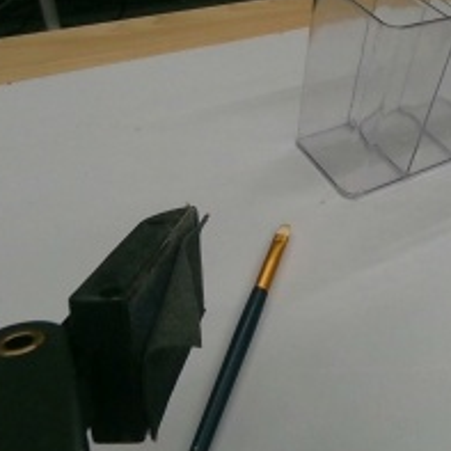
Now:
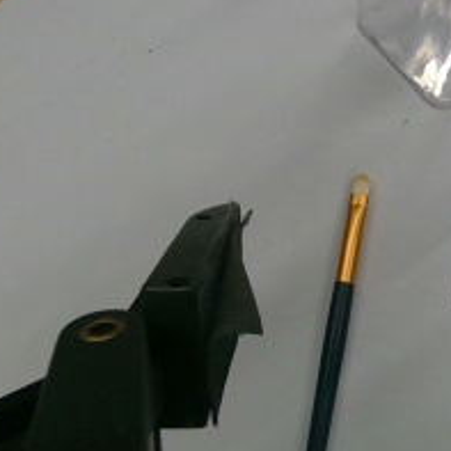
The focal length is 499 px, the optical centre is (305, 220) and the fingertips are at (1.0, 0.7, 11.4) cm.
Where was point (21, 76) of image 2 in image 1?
[25, 123]
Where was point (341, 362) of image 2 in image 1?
[247, 347]
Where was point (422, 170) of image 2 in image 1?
[331, 232]
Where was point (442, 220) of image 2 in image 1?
[345, 265]
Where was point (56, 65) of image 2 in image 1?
[57, 122]
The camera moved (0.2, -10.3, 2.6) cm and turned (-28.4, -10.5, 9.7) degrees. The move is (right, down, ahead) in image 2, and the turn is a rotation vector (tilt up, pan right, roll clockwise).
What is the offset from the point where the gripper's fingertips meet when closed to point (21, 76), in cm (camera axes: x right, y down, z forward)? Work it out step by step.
Match in image 1: (25, 123)
Lens distortion: small
With the camera's turn undone = (25, 123) rotated by (28.4, 10.5, -9.7) degrees = (54, -108)
Disparity in y = -108 − 76 = -184 px
Pixels from centre = -108 − 220 = -328 px
Depth = (focal length × move down − pixels from centre × move ahead) ÷ disparity = (499 × (-10.3) − (-328) × 2.6) ÷ (-184) = (-5139.7 − (-852.8)) ÷ (-184) = -4286.9 ÷ (-184) = 23.3 cm
Right of the camera ≈ -13.4 cm
Down from the camera ≈ -6.8 cm
Offset = (right, down, depth) − fingertips = (-13.4, -6.8, 23.3) − (1.0, 0.7, 11.4) = (-14.4, -7.5, 11.9) cm
Between the fingers? no
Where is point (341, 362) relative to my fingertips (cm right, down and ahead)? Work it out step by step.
Match in image 1: (247, 347)
Lens distortion: small
With the camera's turn undone = (247, 347) rotated by (28.4, 10.5, -9.7) degrees = (341, 95)
Disparity in y = 95 − 362 = -267 px
Pixels from centre = 95 − 220 = -125 px
Depth = (focal length × move down − pixels from centre × move ahead) ÷ disparity = (499 × (-10.3) − (-125) × 2.6) ÷ (-267) = (-5139.7 − (-325)) ÷ (-267) = -4814.7 ÷ (-267) = 18.0 cm
Right of the camera = (x − centre x) × depth ÷ focal length = (341 − 305) × 18.0 ÷ 499 = 1.3 cm
Down from the camera = (y − centre y) × depth ÷ focal length = (362 − 220) × 18.0 ÷ 499 = 5.1 cm
Offset = (right, down, depth) − fingertips = (1.3, 5.1, 18.0) − (1.0, 0.7, 11.4) = (0.3, 4.4, 6.6) cm
Between the fingers? no
